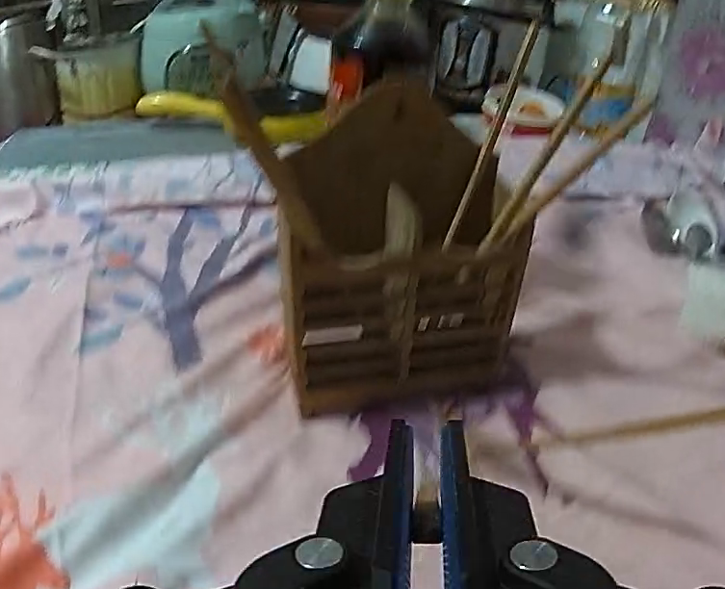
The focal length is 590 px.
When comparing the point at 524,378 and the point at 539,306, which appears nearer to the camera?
the point at 524,378

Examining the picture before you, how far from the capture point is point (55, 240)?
541 millimetres

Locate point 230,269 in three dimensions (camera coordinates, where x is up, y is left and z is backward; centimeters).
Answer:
(2.1, 11.5, -50.8)

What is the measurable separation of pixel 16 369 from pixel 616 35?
891 mm

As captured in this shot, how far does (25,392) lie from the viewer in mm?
371

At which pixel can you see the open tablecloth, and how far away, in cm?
(59, 404), 36.4 cm

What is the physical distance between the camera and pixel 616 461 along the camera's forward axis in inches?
13.55

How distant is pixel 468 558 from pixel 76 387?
371mm

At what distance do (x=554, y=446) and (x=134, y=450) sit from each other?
0.262 meters

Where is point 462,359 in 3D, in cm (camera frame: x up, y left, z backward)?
(-4.3, -6.6, -38.6)

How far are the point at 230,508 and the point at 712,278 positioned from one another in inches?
16.11

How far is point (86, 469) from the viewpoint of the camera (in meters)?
0.322

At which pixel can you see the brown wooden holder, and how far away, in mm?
(412, 321), 357 mm

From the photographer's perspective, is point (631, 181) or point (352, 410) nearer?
point (352, 410)

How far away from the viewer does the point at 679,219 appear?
2.007 feet

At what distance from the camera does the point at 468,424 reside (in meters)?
0.369

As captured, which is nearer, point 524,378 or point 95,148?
point 524,378

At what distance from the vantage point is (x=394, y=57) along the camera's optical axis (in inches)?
14.47

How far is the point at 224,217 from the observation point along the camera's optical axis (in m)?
0.589
